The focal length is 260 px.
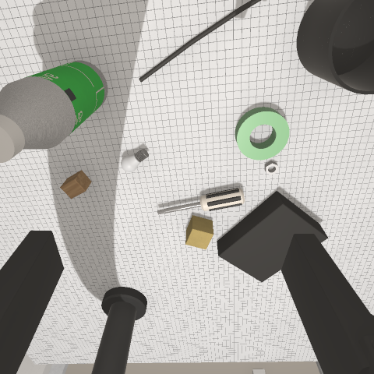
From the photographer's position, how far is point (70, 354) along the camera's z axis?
0.667m

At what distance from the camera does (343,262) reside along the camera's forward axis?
470 mm

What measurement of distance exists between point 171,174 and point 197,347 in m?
0.479

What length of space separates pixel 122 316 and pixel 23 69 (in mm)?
426

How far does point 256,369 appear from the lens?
2.095 meters

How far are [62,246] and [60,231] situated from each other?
3.6 centimetres

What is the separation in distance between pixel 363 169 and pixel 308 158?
0.081m

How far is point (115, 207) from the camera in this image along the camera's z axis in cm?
41.6

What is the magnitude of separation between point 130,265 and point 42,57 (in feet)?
1.158

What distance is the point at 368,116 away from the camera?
0.333 meters

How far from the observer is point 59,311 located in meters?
0.568

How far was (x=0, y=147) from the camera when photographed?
0.171 metres

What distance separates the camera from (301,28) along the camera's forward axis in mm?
276

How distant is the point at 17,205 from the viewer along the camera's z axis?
41.8 centimetres

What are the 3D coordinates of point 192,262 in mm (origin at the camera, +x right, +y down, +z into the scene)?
(10, 136, 478)

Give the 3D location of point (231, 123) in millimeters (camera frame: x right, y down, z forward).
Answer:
(56, -81, 340)

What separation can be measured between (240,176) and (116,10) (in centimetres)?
25.1

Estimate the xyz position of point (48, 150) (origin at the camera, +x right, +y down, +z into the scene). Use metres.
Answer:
(-0.194, -0.051, 0.365)
